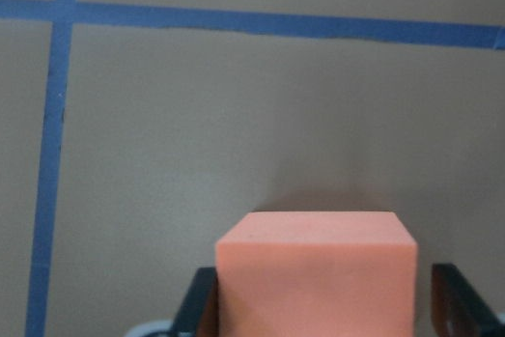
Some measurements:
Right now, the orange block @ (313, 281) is 0.8 inches from the gripper tips.
